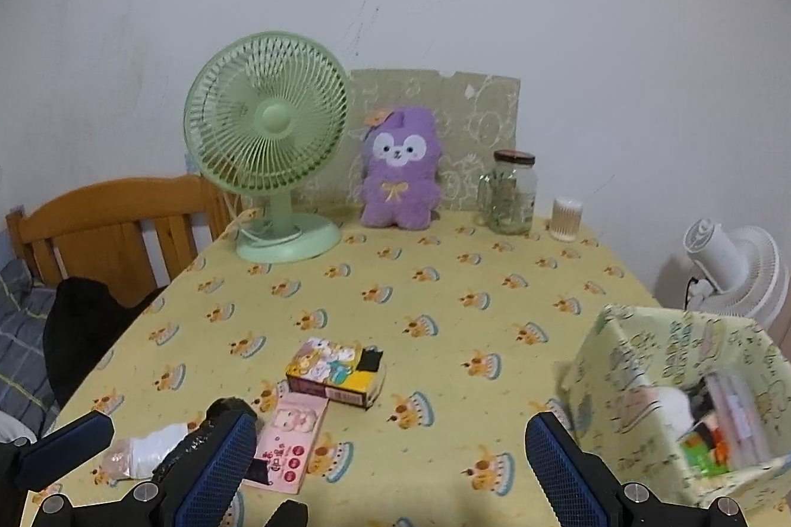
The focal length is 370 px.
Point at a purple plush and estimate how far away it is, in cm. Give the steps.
Location: (400, 151)
Opposite edges: (366, 167), (436, 168)
Size in the image = sqrt((436 - 366)**2 + (168 - 167)**2) = 70 px
Actual size ~ 11.8 cm
Distance = focal length * actual size / size in the image = 370 * 11.8 / 70 = 62.4 cm
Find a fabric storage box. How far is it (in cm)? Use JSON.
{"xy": [622, 371], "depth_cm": 19.0}
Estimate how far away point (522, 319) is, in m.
0.39
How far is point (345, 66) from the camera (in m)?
0.56
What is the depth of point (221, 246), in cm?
57.5
